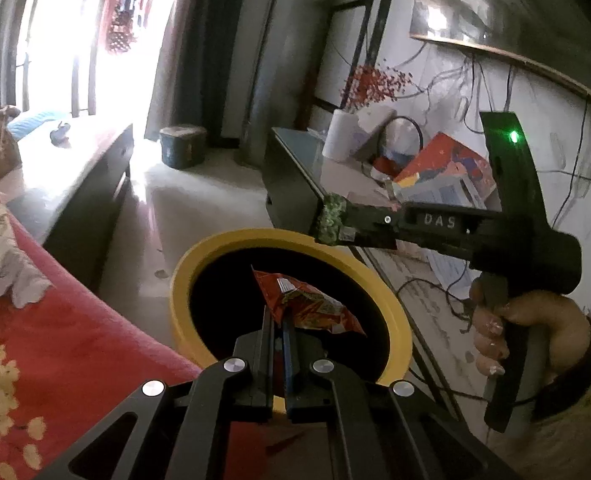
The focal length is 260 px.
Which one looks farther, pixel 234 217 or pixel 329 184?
pixel 234 217

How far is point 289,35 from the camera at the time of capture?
3.995 feet

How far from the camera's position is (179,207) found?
1.204 metres

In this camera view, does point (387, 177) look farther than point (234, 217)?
No

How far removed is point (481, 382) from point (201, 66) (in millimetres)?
2009

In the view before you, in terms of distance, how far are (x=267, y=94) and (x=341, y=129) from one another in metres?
0.861

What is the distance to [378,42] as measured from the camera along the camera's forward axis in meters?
0.928

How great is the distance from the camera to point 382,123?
0.946m

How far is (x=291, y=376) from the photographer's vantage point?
2.80 inches

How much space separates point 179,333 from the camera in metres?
0.178

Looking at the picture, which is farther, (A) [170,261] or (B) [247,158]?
(B) [247,158]

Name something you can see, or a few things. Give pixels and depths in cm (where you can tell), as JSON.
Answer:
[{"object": "red floral blanket", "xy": [48, 332]}, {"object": "green wrapper", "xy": [332, 220], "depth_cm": 22.1}, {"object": "crumpled red-orange snack wrapper", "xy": [309, 306]}, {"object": "yellow-rimmed bin", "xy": [195, 268], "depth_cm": 25.5}]

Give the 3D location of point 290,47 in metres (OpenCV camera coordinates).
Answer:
(-0.010, -1.188, 1.279)

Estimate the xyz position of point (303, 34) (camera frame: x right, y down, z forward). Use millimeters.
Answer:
(77, -1297, 1257)

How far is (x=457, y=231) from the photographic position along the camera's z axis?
0.122 m

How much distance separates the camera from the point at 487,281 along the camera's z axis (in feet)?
0.461

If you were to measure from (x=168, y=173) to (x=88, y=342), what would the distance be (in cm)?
157.6

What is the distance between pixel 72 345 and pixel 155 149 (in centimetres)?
192.1
